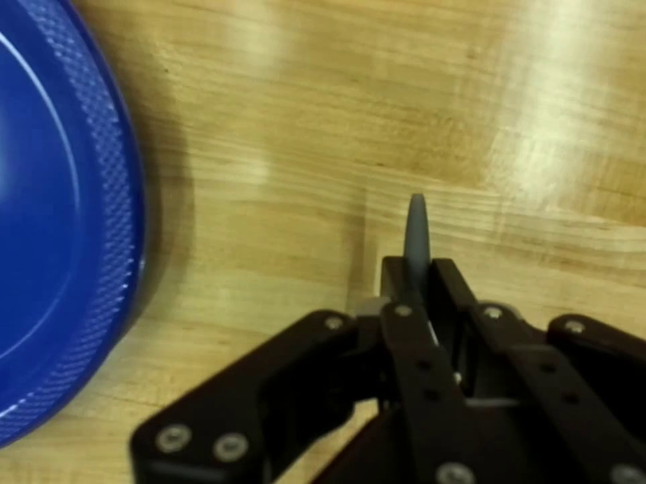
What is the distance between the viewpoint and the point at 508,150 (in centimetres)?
19.5

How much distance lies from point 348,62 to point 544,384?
13.5cm

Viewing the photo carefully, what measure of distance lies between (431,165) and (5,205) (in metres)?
0.17

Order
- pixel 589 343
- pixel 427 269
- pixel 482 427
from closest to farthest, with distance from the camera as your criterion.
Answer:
pixel 482 427, pixel 589 343, pixel 427 269

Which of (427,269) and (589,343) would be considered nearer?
(589,343)

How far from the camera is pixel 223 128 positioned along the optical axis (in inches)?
7.40

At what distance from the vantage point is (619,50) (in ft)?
0.61

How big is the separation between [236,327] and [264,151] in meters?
0.07

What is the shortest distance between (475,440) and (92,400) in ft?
0.62

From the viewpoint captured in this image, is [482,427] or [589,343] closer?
[482,427]

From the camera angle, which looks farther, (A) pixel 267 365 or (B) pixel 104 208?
(B) pixel 104 208

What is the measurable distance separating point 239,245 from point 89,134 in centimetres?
6.7

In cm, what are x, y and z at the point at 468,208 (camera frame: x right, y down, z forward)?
(6.0, -1.4, 20.1)

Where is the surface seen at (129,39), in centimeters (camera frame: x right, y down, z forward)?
(-6.9, -7.3, 17.8)

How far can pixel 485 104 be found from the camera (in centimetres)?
19.0

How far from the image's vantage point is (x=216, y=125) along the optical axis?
7.39 inches

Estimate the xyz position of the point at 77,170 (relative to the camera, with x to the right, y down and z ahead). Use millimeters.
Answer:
(-92, -27, 188)

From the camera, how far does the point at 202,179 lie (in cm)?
19.3

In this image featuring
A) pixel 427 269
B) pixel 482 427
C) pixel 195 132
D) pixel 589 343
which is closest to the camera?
pixel 482 427

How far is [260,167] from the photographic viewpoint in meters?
0.19

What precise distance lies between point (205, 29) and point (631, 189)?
0.18 meters

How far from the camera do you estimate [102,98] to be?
16.0 centimetres

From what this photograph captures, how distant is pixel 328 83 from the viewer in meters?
0.18
